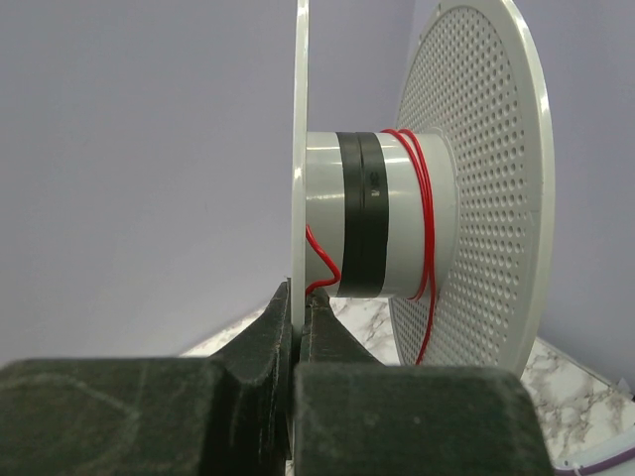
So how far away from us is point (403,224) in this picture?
Approximately 0.152 m.

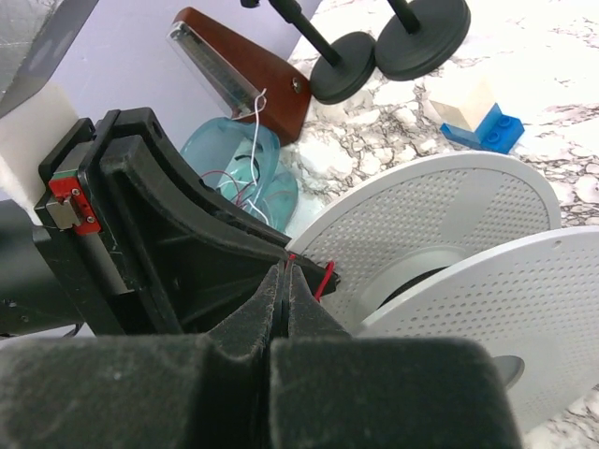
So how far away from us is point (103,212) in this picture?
Approximately 0.113 m.

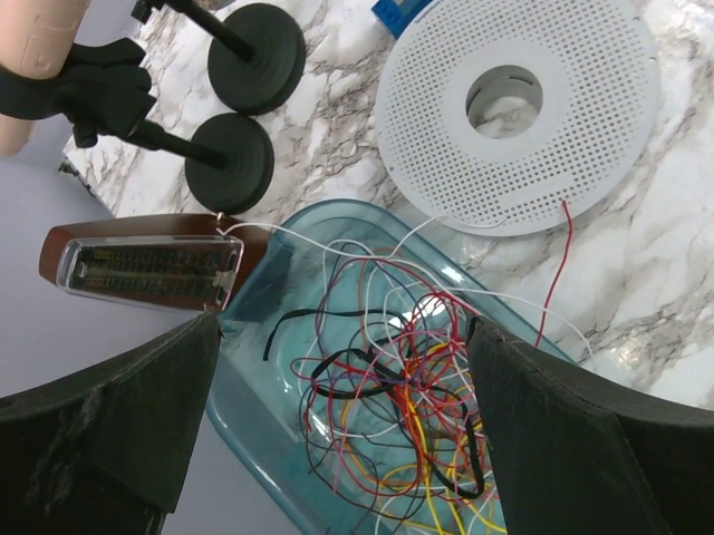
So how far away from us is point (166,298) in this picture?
Approximately 0.364 m.

